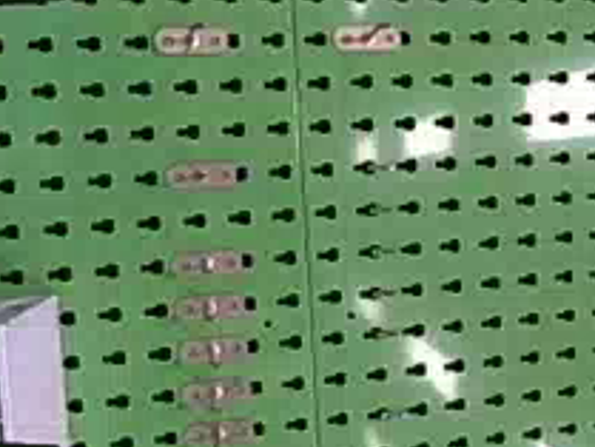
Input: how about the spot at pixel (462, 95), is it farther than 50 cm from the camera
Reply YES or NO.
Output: YES
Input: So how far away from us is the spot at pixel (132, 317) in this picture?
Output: 70.8 cm
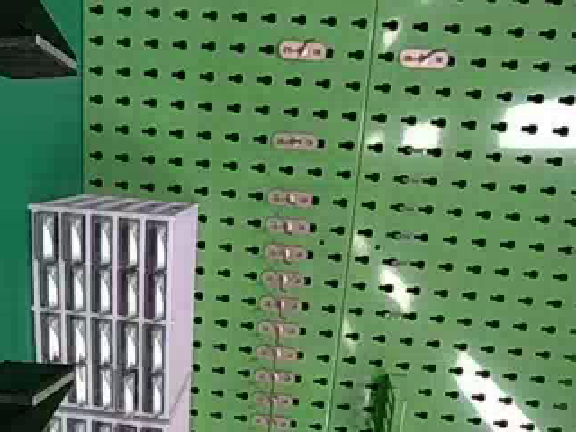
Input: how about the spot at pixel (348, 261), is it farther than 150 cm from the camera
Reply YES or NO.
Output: NO
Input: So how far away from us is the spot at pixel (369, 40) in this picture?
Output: 64.8 cm
